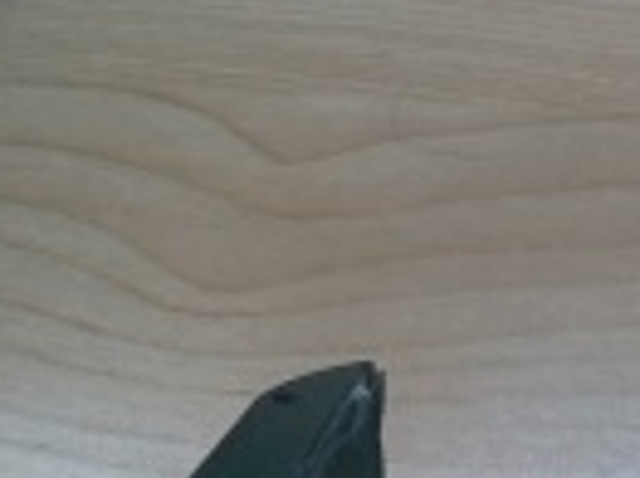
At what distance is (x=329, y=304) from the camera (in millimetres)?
164

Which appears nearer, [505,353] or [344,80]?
[505,353]

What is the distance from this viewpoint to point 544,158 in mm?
168

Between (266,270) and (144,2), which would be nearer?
(266,270)

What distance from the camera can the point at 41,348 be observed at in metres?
0.176

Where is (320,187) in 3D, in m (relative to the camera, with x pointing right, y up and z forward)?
(0.001, 0.008, 0.178)

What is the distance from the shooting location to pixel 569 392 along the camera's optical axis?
0.144 meters

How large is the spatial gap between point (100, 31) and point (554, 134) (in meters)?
0.088

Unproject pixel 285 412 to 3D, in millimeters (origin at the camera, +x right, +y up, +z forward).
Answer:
(-3, -15, 92)

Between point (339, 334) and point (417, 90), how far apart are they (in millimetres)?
47

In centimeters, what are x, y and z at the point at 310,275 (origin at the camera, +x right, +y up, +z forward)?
(-0.1, -0.6, 16.9)

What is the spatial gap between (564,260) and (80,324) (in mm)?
75

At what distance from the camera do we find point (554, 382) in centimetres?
14.5

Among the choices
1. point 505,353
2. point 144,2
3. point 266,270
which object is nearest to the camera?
point 505,353

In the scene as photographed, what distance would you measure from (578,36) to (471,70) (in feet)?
0.063

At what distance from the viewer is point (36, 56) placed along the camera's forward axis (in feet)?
0.703

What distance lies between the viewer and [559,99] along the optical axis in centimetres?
17.3

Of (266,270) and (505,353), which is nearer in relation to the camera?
(505,353)

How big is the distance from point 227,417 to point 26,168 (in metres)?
0.064

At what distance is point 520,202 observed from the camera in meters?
0.164

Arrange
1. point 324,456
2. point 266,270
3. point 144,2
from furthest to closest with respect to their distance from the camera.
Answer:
1. point 144,2
2. point 266,270
3. point 324,456

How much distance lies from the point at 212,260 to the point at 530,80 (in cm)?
5.9

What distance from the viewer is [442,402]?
0.149 metres
